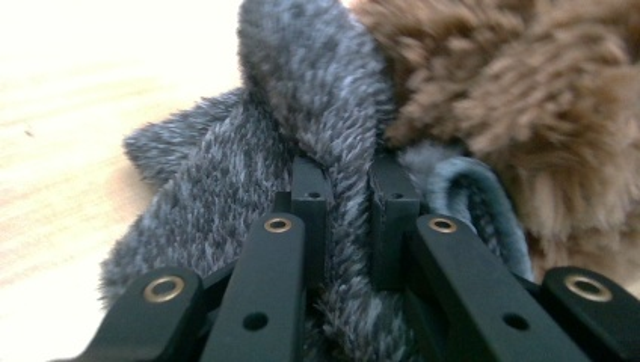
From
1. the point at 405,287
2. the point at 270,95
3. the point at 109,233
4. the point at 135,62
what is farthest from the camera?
the point at 135,62

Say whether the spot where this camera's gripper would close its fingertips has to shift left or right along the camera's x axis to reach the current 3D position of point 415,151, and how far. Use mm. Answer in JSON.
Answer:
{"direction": "right", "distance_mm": 24}

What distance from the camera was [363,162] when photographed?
0.095 m

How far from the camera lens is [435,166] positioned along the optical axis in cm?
9.1

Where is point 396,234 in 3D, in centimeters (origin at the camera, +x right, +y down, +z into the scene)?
(1.9, 1.3, 8.2)

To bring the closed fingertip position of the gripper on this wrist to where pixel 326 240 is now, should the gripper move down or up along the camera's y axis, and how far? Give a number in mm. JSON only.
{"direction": "down", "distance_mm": 21}

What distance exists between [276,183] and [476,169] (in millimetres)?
62

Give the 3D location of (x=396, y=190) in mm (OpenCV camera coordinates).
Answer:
(20, 2, 84)

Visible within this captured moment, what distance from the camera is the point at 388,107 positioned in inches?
3.95

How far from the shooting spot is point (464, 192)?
8.9 cm

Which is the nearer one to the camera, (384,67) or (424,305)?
(424,305)

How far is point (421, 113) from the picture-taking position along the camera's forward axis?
9.4cm

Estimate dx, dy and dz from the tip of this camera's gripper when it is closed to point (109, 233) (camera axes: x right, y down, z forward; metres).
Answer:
(-0.095, 0.027, 0.031)

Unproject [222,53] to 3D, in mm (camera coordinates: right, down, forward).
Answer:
(-61, -80, 203)

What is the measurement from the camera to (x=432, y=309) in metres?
0.072

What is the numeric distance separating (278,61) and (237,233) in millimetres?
57

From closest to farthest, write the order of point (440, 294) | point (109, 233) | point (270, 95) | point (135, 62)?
point (440, 294) → point (270, 95) → point (109, 233) → point (135, 62)

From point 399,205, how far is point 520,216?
0.112 ft

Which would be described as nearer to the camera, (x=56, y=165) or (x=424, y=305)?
(x=424, y=305)

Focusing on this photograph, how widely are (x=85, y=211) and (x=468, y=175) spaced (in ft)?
0.499

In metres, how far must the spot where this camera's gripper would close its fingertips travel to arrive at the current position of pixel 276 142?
0.024

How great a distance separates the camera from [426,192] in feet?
0.295

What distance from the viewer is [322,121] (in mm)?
98

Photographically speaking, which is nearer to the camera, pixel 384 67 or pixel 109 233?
pixel 384 67

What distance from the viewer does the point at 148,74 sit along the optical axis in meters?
0.184

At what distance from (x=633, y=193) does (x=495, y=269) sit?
4.8 cm

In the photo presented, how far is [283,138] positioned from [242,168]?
0.018 meters
